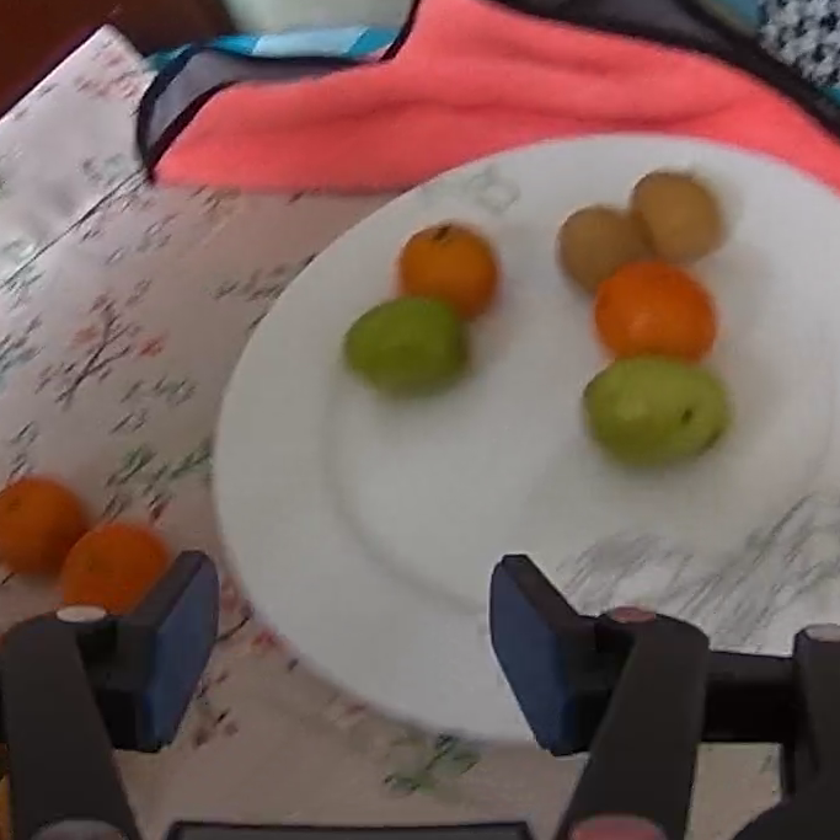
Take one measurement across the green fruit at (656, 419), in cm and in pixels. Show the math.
Actual size: about 2.6 cm
Edges: (656, 357), (656, 464)
Apparent size = 464 - 357 = 107 px
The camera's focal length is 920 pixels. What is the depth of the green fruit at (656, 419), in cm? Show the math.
Depth = focal length * actual size / apparent size = 920 * 2.6 / 107 = 22.4 cm
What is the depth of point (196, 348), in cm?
32.2
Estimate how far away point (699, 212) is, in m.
0.252
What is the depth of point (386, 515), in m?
0.243
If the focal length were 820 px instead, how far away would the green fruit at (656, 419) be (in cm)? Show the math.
Depth = focal length * actual size / apparent size = 820 * 2.6 / 107 = 19.9 cm
